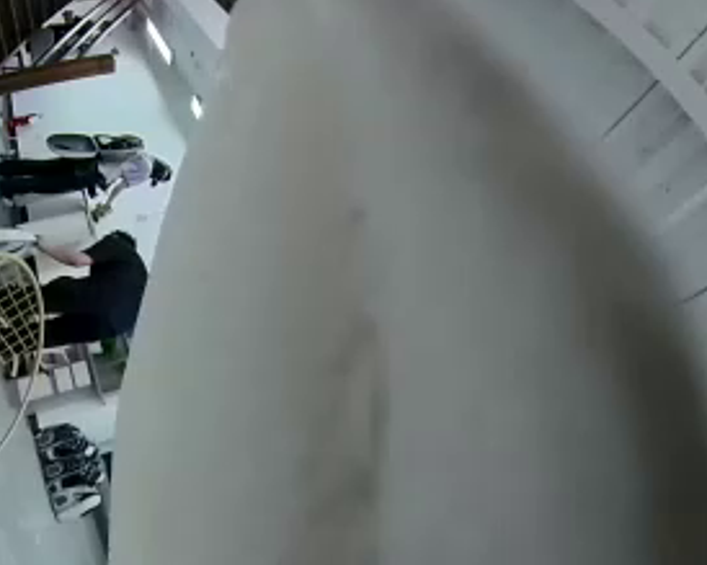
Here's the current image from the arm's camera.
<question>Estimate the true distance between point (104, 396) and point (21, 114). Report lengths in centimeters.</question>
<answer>354.6 cm</answer>
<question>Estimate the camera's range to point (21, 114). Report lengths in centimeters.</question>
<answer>336.5 cm</answer>
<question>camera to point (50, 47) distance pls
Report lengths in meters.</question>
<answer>2.743 m</answer>
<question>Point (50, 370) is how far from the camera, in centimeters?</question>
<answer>206.8 cm</answer>
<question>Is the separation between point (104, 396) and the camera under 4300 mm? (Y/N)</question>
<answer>Y</answer>
